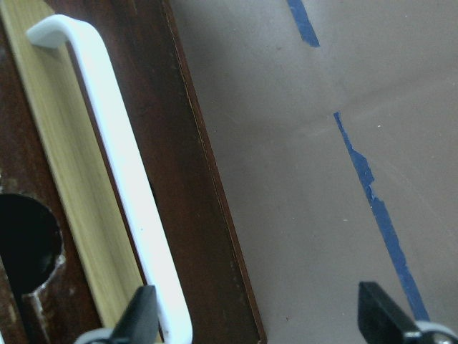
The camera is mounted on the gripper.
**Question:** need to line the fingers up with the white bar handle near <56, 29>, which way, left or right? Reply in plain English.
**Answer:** Relative to my fingers, the white bar handle near <56, 29> is on my left.

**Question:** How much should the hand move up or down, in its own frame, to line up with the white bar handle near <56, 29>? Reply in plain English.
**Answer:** To line the gripper up with the white bar handle near <56, 29> in its own frame, it must move 12.2 cm up.

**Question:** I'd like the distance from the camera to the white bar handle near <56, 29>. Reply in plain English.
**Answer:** The white bar handle near <56, 29> has a depth from the camera of 14.2 cm.

